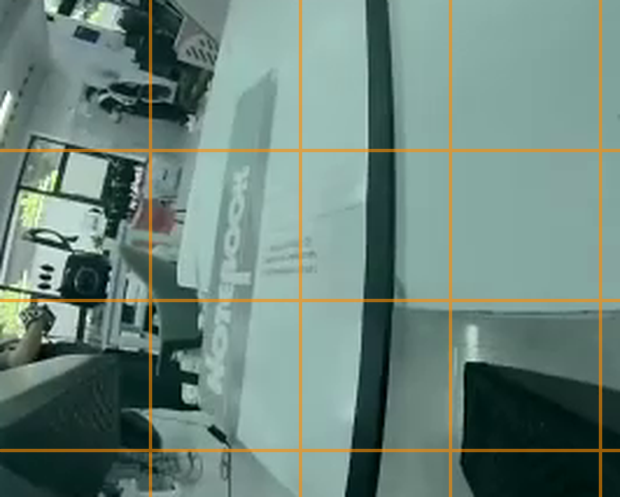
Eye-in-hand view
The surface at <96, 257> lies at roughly 1.61 metres from the camera.
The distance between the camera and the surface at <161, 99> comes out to 5.16 metres.
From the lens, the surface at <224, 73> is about 0.32 metres away.
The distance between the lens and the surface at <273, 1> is 0.25 metres.
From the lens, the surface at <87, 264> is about 1.55 metres away.
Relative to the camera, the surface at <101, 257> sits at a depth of 1.66 metres.
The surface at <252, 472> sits 1.72 metres from the camera.
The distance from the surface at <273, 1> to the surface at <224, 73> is 0.10 metres.
